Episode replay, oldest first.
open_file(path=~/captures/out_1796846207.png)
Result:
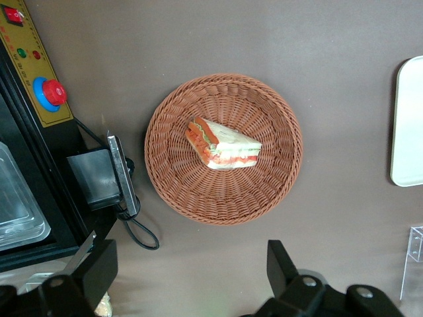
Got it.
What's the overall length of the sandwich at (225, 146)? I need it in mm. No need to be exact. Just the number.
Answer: 148
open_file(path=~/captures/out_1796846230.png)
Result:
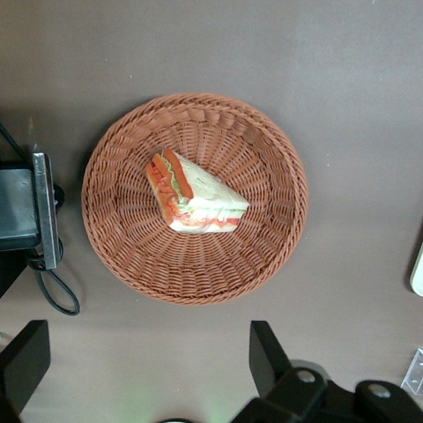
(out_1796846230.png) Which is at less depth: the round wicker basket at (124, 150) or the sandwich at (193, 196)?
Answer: sandwich
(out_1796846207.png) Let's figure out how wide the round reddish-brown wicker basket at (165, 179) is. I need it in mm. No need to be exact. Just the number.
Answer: 291
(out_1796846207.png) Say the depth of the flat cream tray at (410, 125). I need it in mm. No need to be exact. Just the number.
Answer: 517
